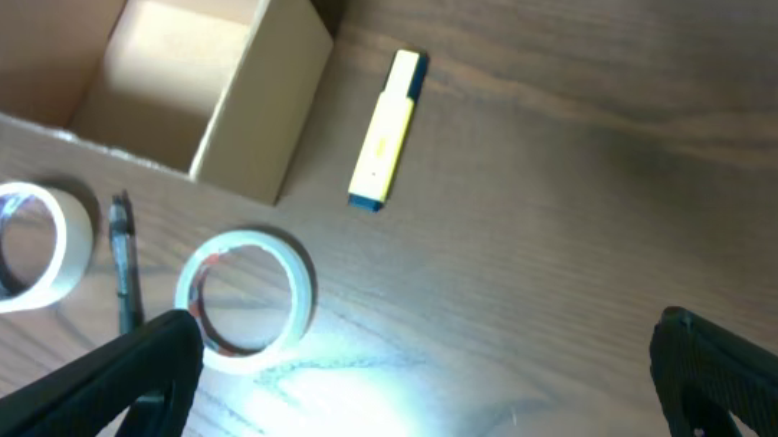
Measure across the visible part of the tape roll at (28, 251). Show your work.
Real span ≈ 8.9 cm
Endpoints: (28, 183), (28, 308)
Apparent span = 308 − 183 = 125 px
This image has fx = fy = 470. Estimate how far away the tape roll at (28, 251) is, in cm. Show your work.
Depth = focal length × real span ÷ apparent span = 470 × 8.9 ÷ 125 = 33.5 cm
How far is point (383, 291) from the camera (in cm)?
31.7
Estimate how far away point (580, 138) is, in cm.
32.0
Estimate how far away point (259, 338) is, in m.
0.32
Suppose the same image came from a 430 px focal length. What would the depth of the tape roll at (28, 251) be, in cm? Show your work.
Depth = focal length × real span ÷ apparent span = 430 × 8.9 ÷ 125 = 30.6 cm
